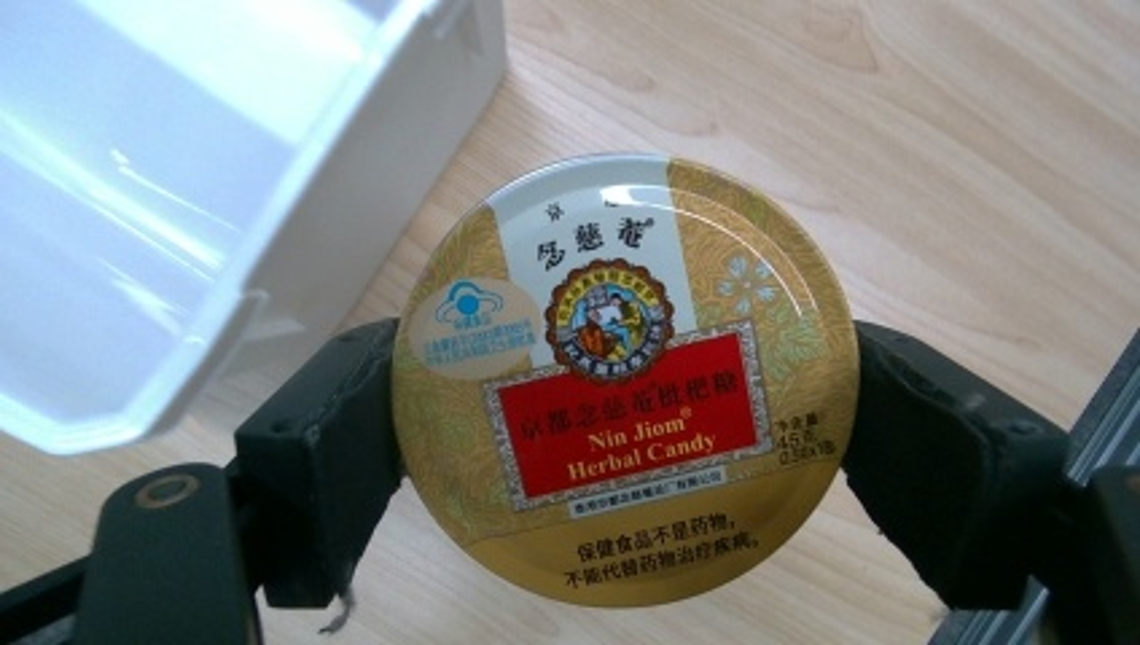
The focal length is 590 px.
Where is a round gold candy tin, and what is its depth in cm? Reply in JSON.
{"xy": [627, 377], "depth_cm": 7.4}
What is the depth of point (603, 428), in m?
0.075
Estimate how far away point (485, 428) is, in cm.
7.4
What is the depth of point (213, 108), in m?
0.245
